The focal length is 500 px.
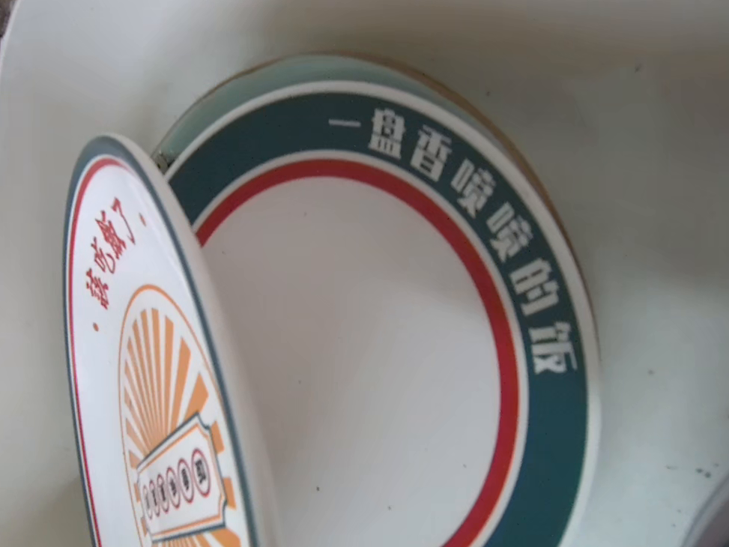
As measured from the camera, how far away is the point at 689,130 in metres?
0.149

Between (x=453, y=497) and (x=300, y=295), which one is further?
(x=300, y=295)

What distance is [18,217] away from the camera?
17.8cm

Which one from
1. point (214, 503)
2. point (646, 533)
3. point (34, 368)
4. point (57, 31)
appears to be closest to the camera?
point (214, 503)

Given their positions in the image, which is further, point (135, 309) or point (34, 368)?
point (34, 368)

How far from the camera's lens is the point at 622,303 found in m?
0.150

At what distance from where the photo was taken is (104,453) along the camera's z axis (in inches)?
6.83

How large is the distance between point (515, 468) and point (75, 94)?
0.193 meters

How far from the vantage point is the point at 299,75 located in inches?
6.70

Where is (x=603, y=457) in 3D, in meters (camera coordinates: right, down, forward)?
(0.066, 0.049, 0.149)

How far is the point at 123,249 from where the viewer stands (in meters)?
0.145

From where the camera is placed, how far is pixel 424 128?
0.502 ft

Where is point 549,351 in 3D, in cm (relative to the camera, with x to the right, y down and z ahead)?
(4.6, 2.0, 13.8)

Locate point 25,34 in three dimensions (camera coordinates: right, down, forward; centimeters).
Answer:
(-11.7, -7.6, 16.6)

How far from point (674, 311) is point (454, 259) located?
0.056m

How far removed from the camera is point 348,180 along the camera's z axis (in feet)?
0.557

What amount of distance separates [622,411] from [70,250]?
182mm

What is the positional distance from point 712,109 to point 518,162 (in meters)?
0.048

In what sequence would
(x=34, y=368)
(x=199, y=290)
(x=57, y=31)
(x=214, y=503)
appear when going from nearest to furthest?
(x=199, y=290) < (x=214, y=503) < (x=57, y=31) < (x=34, y=368)

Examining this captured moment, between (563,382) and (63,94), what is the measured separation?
190 mm

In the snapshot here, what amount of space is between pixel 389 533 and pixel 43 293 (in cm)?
16.1

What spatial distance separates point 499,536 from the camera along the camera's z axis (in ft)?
0.455

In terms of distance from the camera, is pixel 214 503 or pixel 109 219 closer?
pixel 214 503
